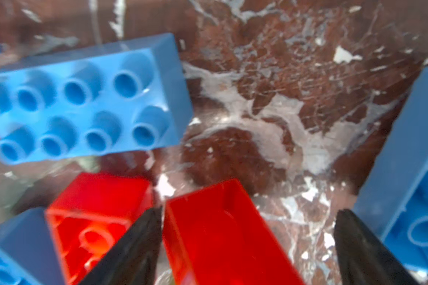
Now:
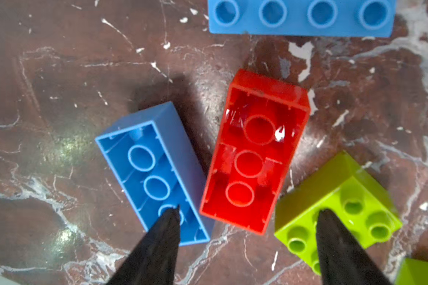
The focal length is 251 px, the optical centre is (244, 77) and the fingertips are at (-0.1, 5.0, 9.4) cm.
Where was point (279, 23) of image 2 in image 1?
[61, 154]
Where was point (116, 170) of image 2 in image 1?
out of view
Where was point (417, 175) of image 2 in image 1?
[287, 231]
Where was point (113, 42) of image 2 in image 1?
out of view
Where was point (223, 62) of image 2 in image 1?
[72, 161]
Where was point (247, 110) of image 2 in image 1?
[77, 226]
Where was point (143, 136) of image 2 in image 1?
out of view
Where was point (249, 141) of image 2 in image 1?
[90, 251]
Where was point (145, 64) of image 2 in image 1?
[0, 175]
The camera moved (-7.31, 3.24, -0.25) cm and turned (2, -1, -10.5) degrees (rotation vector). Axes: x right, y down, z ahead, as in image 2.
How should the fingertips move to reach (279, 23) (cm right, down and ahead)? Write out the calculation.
Same point in image 1: (61, 154)
Lens distortion: small
Corrected for the turn = (61, 154) rotated by (-2, 1, 10.5) degrees = (54, 128)
Disparity in x = 54 − 279 = -225 px
Pixels from centre = 54 − 244 = -190 px
Depth = (focal length × move right − pixels from centre × move ahead) ÷ disparity = (251 × (-7.31) − (-190) × (-0.25)) ÷ (-225) = (-1834.81 − 47.5) ÷ (-225) = -1882.31 ÷ (-225) = 8.4 cm
Right of the camera = (x − centre x) × depth ÷ focal length = (279 − 244) × 8.4 ÷ 251 = 1.2 cm
Down from the camera = (y − centre y) × depth ÷ focal length = (23 − 77) × 8.4 ÷ 251 = -1.8 cm
From the fingertips = (right, down, depth) − fingertips = (1.2, -1.8, 8.4) − (-0.1, 5.0, 9.4) = (1.3, -6.8, -1.0) cm
Between the fingers? no
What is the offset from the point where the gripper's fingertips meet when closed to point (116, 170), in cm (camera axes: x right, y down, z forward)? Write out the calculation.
Same point in image 1: out of view, so can't triangulate
Estimated depth ≈ 11.7 cm
Right of the camera ≈ -6.0 cm
Down from the camera ≈ 4.1 cm
From the fingertips = (right, down, depth) − fingertips = (-6.0, 4.1, 11.7) − (-0.1, 5.0, 9.4) = (-5.9, -0.9, 2.3) cm
Between the fingers? no
